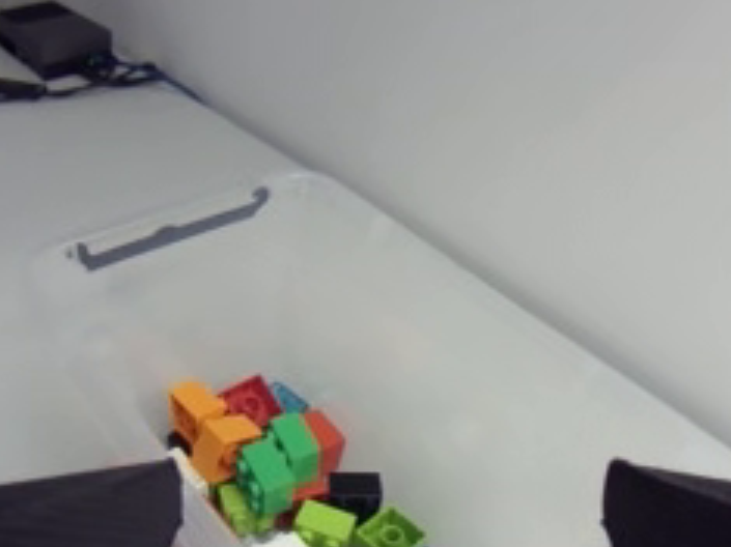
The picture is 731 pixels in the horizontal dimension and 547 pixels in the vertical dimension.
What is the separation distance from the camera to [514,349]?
1.085 ft

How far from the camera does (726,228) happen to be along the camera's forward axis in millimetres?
487

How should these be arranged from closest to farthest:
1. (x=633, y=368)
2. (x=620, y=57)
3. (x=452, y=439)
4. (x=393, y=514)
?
1. (x=452, y=439)
2. (x=393, y=514)
3. (x=620, y=57)
4. (x=633, y=368)

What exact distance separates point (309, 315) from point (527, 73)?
29.2cm

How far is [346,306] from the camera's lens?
413 mm

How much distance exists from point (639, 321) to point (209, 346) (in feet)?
1.177

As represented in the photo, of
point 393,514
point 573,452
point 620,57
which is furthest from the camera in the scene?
point 620,57

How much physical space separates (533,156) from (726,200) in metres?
0.176

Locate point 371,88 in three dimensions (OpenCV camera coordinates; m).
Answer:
(0.005, -0.189, 0.705)

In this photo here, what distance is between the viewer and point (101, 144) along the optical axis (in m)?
0.784

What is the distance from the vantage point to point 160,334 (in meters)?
0.390

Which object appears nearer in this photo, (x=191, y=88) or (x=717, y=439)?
(x=717, y=439)

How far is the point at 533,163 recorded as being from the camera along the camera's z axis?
59.8 cm

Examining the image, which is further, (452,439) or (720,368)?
(720,368)

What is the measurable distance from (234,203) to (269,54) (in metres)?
0.460

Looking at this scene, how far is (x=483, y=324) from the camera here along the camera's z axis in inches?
13.49

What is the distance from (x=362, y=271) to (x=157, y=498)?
29.5 cm

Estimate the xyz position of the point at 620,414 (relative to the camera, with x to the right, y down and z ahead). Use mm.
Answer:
(113, 62, 295)

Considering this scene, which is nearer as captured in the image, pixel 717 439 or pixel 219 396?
pixel 219 396

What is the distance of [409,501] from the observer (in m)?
0.413

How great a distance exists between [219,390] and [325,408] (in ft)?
0.226

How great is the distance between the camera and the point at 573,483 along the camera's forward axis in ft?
1.047

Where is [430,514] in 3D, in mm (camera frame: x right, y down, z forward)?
(38, 142, 400)
